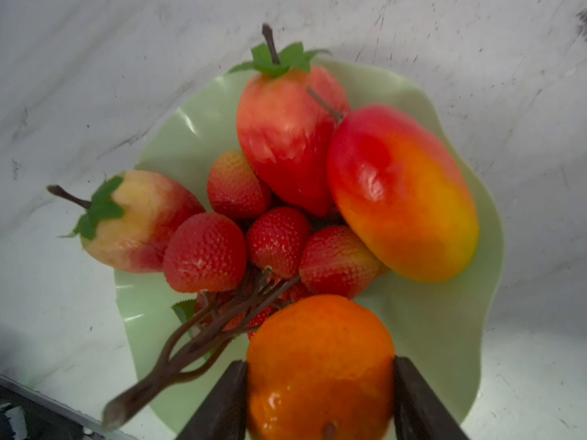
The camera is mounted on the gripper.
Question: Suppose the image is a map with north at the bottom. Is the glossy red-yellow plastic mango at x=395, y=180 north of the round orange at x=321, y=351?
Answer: No.

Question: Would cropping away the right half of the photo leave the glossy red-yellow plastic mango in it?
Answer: No.

